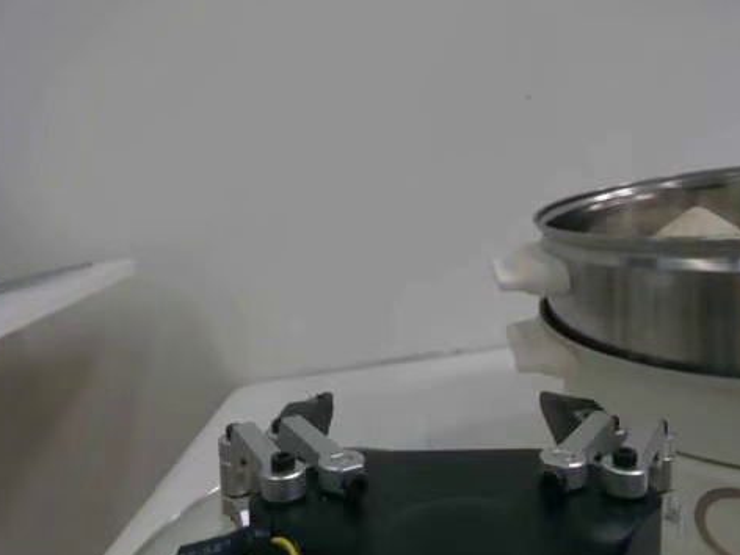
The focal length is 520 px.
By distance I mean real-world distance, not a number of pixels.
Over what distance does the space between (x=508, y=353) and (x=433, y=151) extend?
0.938ft

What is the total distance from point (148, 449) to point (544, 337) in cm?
67.5

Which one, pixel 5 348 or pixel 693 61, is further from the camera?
pixel 5 348

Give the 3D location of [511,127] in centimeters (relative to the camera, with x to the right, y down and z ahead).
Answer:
(18.0, -19.0, 64.1)

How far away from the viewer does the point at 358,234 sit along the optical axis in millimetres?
692

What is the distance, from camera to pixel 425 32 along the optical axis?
622 millimetres

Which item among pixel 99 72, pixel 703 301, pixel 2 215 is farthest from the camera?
pixel 2 215

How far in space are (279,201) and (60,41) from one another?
32.4 centimetres

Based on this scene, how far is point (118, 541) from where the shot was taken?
467 millimetres

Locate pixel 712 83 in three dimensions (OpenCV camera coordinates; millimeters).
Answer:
(427, -242, 607)

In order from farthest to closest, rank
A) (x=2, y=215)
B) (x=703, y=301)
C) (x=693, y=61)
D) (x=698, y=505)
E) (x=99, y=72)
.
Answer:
(x=2, y=215)
(x=99, y=72)
(x=693, y=61)
(x=698, y=505)
(x=703, y=301)

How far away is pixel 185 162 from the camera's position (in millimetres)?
685

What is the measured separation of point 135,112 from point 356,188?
294 millimetres

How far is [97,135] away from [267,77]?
233mm

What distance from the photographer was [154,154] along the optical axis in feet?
2.251

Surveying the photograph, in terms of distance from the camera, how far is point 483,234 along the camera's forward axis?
2.226 ft

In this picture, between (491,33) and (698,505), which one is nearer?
(698,505)

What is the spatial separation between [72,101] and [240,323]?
1.153 feet

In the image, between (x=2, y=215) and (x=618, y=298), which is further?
(x=2, y=215)

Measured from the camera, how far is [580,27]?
0.604 meters

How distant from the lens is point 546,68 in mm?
619

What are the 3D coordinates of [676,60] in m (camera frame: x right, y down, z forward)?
(0.378, -0.268, 0.603)

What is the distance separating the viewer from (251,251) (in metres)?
0.710
